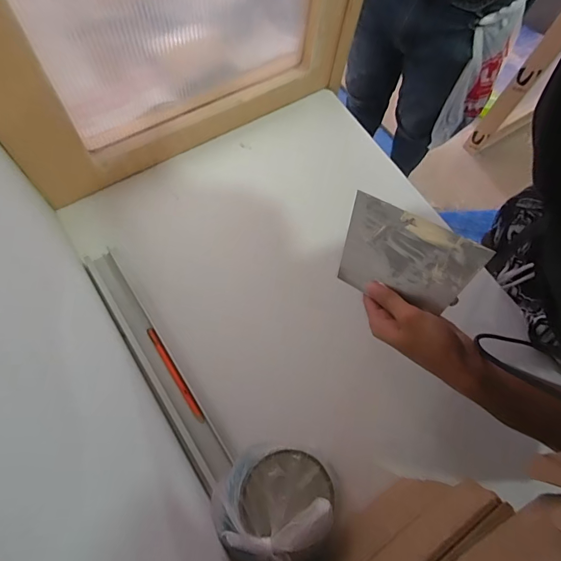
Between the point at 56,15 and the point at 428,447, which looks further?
the point at 56,15

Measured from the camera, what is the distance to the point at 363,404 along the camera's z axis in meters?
0.543

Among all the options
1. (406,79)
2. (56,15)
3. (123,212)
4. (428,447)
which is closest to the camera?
(428,447)

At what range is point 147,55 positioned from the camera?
627mm

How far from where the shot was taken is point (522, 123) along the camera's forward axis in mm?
1609

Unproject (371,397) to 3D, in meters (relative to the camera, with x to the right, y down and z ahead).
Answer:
(0.124, 0.160, 0.552)

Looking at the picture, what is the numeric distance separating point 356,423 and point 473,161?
1.556m

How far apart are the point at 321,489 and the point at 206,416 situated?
0.176 metres

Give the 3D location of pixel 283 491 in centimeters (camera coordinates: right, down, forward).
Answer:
(0.3, 18.8, 35.7)

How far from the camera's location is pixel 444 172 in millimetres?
1715

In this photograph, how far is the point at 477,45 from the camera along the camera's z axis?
2.724 ft

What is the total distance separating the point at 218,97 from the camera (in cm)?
62.7

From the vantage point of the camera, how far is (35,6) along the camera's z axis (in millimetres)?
646

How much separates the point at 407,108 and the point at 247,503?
109.7 centimetres

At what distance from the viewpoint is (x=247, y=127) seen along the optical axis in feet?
2.202

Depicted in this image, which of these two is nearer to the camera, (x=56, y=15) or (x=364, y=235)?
(x=364, y=235)

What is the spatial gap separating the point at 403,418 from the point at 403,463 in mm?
60

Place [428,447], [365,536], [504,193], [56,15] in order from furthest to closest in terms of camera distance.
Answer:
[504,193] > [56,15] > [428,447] > [365,536]

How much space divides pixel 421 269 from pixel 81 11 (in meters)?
0.709

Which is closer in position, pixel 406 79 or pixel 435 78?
pixel 435 78

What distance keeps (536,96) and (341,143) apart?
1243mm

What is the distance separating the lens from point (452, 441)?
0.532 meters

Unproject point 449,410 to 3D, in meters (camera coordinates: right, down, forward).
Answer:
(0.234, 0.180, 0.556)
